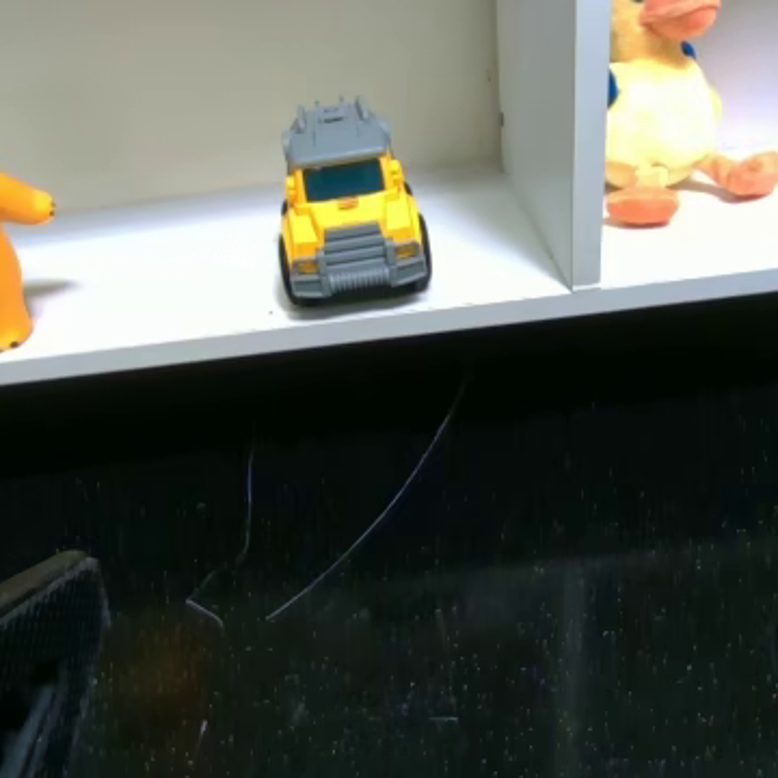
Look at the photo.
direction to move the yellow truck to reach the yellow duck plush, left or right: right
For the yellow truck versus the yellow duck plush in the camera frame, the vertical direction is down.
